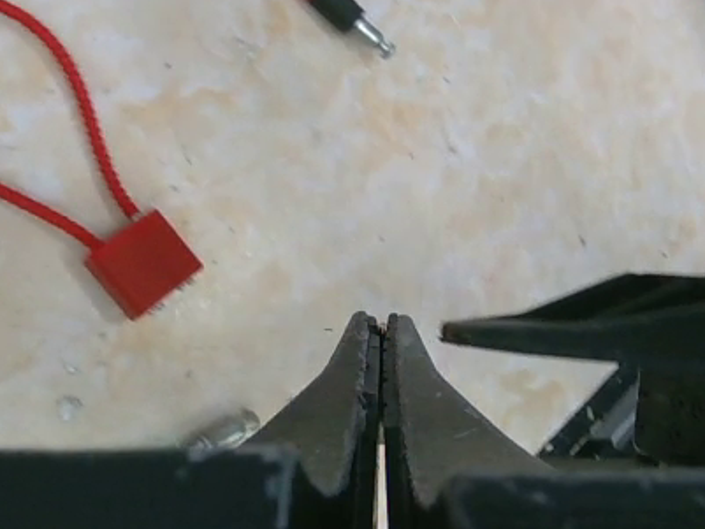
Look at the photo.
Prompt: Need the closer of the point at (572, 224) and the point at (354, 55) to the camera. Format: JSON
Response: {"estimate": "point at (354, 55)"}

Prompt: Depth comparison between the point at (389, 81) and the point at (523, 9): which is farther? Format: JSON
Response: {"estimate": "point at (523, 9)"}

Prompt: depth of the point at (333, 394)
Use cm. Roughly is fine. Format: JSON
Response: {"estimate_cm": 10}

Prompt: Can you tell if the point at (268, 202) is more than 22 centimeters away from the camera? Format: JSON
Response: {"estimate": true}

Prompt: How much distance separates the camera from the point at (508, 48)? Use cm. Roughly is fine. Format: JSON
Response: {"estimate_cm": 42}

Prompt: how far away is the point at (572, 224) from the point at (508, 48)
Use cm. Roughly is fine. Format: JSON
Response: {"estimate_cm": 12}

